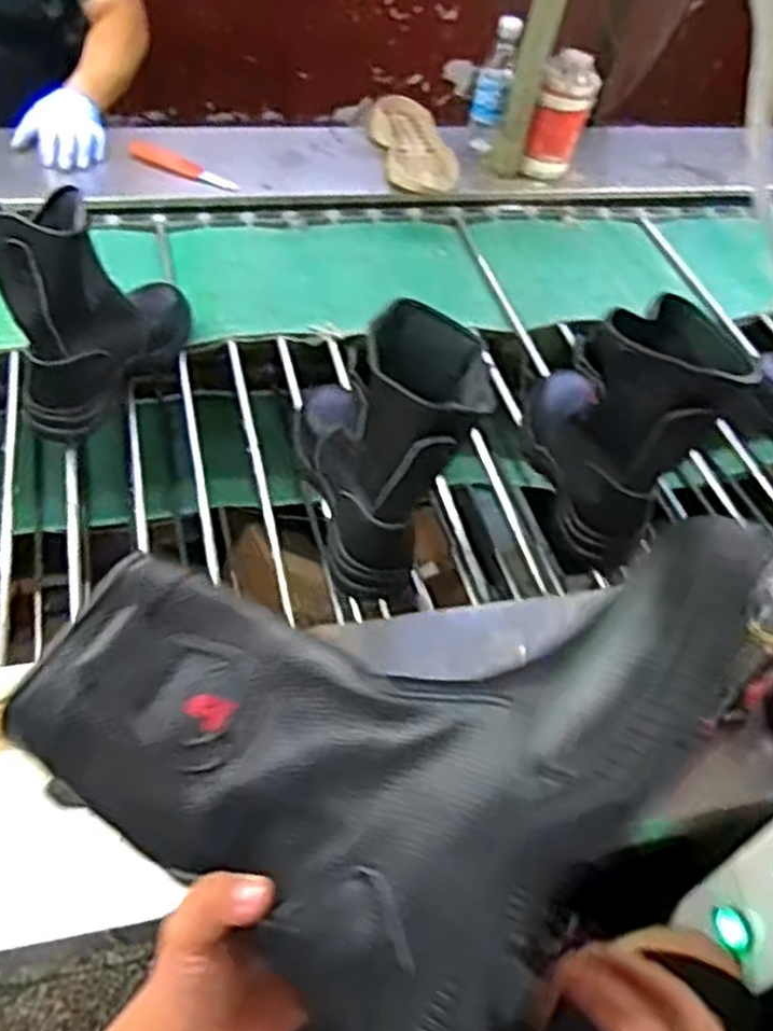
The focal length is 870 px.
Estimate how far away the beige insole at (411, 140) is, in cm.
152.4
